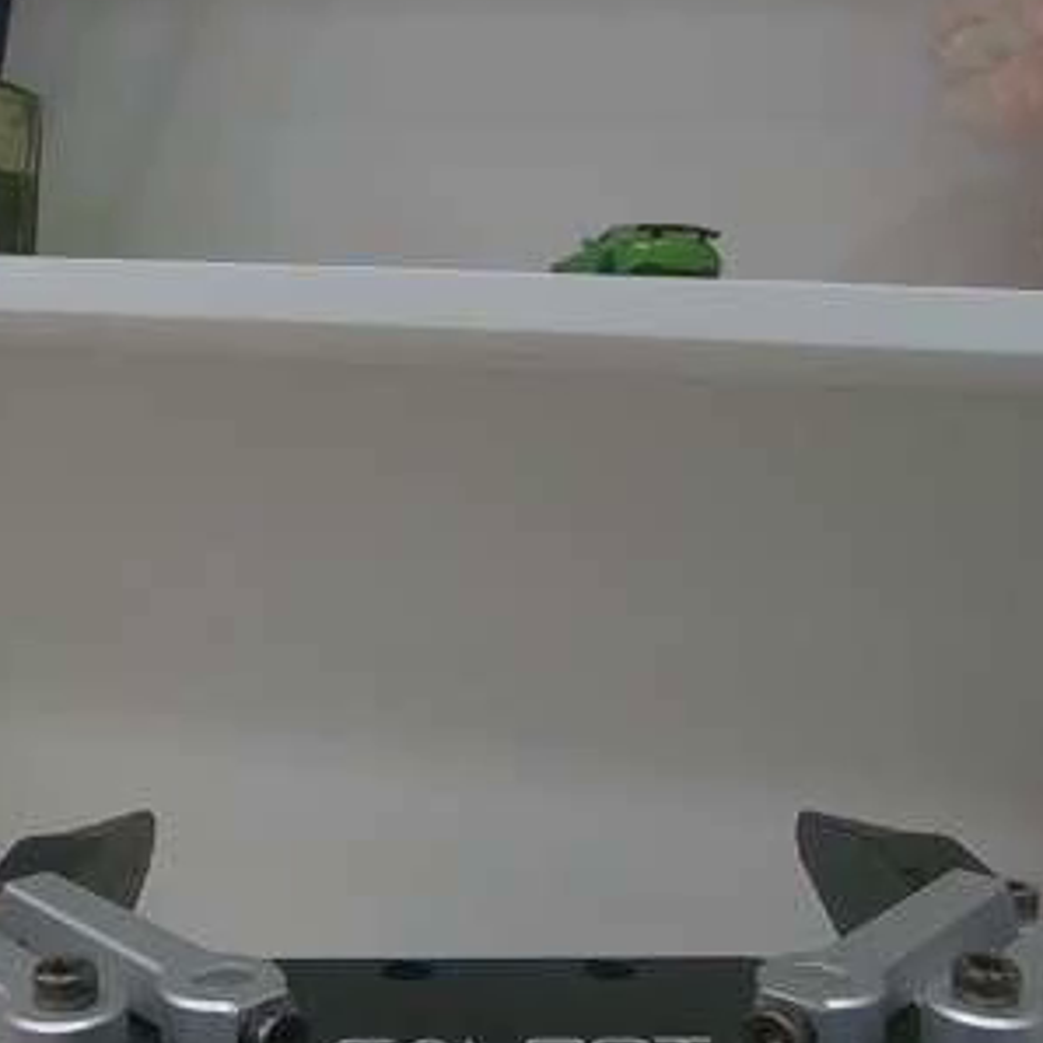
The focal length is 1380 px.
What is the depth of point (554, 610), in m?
0.655
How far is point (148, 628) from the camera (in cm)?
70.1
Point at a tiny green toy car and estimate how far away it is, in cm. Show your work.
Pixel: (638, 250)
Edge pixels: (583, 248), (719, 252)
Size in pixels = sqrt((719 - 583)**2 + (252 - 248)**2) = 136 px
Real size ~ 4.5 cm
Depth = focal length * real size / size in pixels = 1380 * 4.5 / 136 = 45.7 cm
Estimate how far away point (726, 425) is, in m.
0.633
